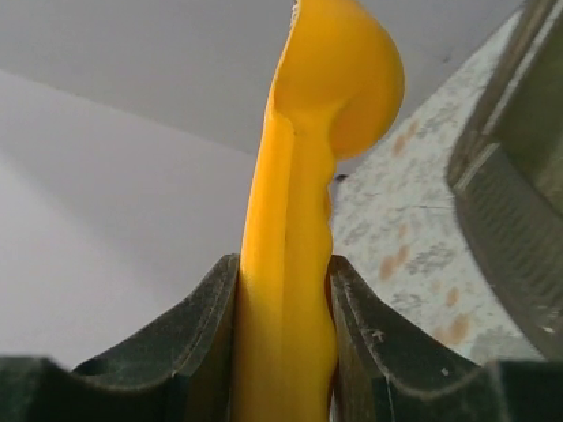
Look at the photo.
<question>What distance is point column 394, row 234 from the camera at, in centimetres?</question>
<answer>72.6cm from the camera.</answer>
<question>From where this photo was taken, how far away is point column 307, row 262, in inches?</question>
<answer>Approximately 5.2in.</answer>
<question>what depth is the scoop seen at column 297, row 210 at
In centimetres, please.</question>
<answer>Somewhere near 14.1cm.</answer>
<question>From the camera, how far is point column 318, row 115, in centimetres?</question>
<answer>It's roughly 16.8cm from the lens.</answer>
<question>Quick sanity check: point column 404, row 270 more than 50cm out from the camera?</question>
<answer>yep</answer>
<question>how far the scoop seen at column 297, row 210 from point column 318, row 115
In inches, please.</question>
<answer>That's roughly 1.6in.</answer>
